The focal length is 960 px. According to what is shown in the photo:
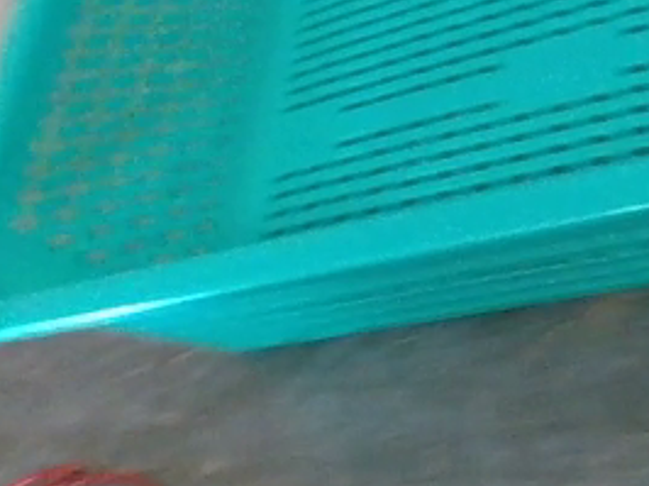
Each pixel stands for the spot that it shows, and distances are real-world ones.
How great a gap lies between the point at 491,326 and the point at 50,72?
0.183 metres

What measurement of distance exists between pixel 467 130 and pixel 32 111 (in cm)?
15.5

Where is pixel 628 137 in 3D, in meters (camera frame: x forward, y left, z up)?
(0.318, -0.104, 0.036)

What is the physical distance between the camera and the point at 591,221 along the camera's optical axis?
0.193 m

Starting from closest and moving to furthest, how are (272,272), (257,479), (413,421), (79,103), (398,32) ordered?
(272,272) < (413,421) < (257,479) < (79,103) < (398,32)

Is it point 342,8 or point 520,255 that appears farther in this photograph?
point 342,8

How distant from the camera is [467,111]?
1.202ft

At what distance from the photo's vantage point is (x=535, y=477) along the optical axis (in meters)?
0.285

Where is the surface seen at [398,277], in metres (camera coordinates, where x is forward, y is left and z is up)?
(0.269, -0.021, -0.010)

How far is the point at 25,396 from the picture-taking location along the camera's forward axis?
439 millimetres

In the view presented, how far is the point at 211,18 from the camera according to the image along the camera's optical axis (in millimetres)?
429

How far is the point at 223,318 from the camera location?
0.321 m

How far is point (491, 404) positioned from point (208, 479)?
0.377 ft

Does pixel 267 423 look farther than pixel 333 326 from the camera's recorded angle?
Yes

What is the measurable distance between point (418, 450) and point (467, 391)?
0.025m

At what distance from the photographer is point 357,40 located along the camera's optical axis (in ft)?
1.382

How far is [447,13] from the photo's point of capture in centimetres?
39.8

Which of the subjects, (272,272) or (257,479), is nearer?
(272,272)

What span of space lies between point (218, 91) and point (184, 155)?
0.126 feet

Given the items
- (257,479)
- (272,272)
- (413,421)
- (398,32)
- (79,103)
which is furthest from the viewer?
(398,32)

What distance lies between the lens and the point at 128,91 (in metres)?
0.387

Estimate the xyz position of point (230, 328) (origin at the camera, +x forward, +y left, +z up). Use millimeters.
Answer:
(334, 31, -29)

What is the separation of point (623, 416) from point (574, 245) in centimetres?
6.6
